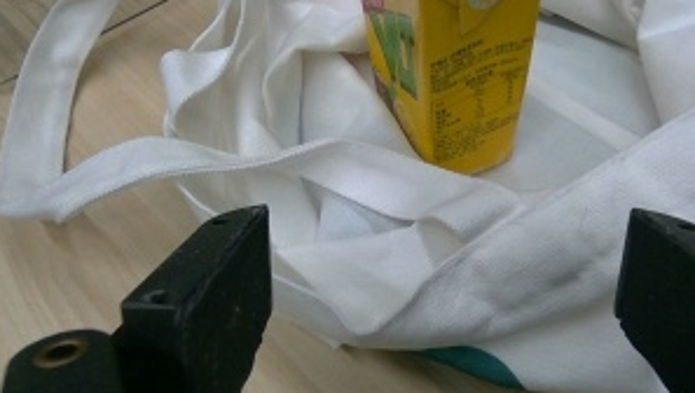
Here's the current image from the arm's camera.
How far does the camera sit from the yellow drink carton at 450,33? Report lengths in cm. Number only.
15.2
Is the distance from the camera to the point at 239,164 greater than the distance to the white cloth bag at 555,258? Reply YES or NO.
YES
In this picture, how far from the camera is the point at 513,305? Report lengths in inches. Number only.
5.9
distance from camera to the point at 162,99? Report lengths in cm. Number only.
26.7
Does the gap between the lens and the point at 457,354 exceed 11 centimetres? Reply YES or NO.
YES
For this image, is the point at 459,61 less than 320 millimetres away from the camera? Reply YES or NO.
YES
